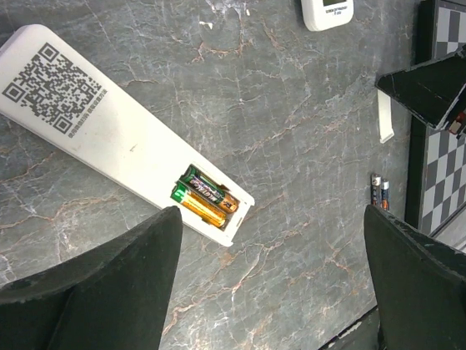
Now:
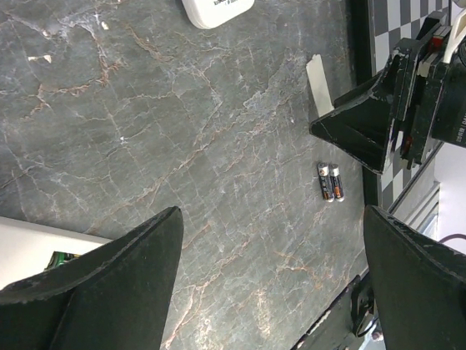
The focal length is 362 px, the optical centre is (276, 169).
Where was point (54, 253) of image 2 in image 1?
[190, 166]
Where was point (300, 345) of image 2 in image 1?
[331, 345]
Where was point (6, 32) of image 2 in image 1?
[192, 1]
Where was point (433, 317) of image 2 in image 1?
on the gripper
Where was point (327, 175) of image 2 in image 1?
[378, 185]
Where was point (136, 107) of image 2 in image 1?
[254, 78]
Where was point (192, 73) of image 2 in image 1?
[295, 65]
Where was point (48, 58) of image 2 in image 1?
[211, 25]
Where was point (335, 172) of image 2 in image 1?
[385, 185]
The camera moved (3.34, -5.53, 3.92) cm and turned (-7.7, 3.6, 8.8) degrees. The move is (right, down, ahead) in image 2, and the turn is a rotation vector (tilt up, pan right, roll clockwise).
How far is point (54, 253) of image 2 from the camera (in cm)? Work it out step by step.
In image 1: (190, 166)
Lens distortion: small
Without the rotation = (190, 166) rotated by (7.7, -3.6, -8.8) degrees = (162, 132)
Shift in y = 132 - 253 = -121 px
Pixels from centre = 132 - 169 = -37 px
Depth = (focal length × move down - pixels from centre × move ahead) / shift = (362 × (-5.53) - (-37) × 3.92) / (-121) = (-2001.86 - (-145.04)) / (-121) = -1856.82 / (-121) = 15.3 cm
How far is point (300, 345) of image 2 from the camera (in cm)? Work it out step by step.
In image 1: (331, 345)
Lens distortion: small
Without the rotation = (331, 345) rotated by (7.7, -3.6, -8.8) degrees = (327, 279)
Shift in y = 279 - 345 = -66 px
Pixels from centre = 279 - 169 = 110 px
Depth = (focal length × move down - pixels from centre × move ahead) / shift = (362 × (-5.53) - 110 × 3.92) / (-66) = (-2001.86 - 431.2) / (-66) = -2433.06 / (-66) = 36.9 cm
